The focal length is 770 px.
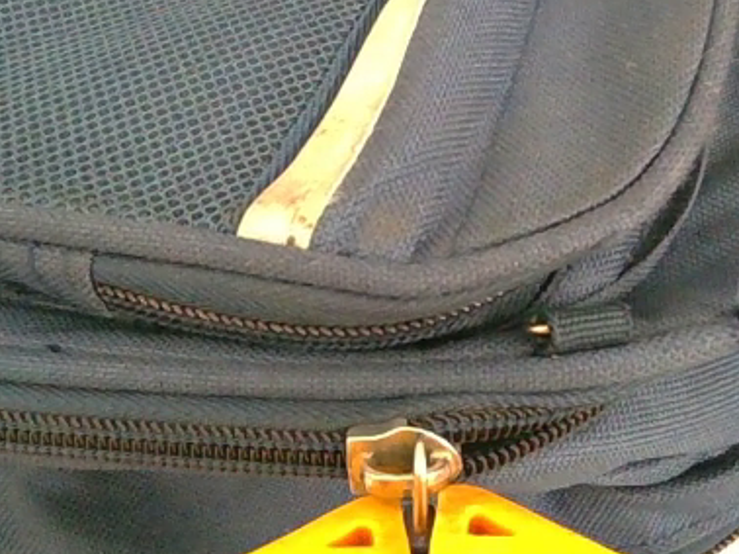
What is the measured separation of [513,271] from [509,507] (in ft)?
0.134

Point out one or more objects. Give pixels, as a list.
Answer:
- student bag [282, 40]

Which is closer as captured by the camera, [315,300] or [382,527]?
[382,527]

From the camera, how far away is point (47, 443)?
11.2 cm

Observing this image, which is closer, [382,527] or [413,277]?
[382,527]

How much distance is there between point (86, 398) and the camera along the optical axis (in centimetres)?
11.1

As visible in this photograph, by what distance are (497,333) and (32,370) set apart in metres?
0.068

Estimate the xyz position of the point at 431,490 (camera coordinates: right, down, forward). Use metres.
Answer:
(0.008, 0.026, 0.096)

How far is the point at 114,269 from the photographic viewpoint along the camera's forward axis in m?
0.113

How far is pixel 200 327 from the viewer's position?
0.113 metres

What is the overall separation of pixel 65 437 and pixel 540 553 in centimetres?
7.1

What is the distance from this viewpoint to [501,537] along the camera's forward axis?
0.078 metres

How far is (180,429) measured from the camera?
11.2 cm

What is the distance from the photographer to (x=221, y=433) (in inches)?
4.41

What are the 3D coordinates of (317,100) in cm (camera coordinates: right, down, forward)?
(-0.8, -2.9, 12.6)

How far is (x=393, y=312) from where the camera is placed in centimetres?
11.3

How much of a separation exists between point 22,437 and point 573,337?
8.3 cm
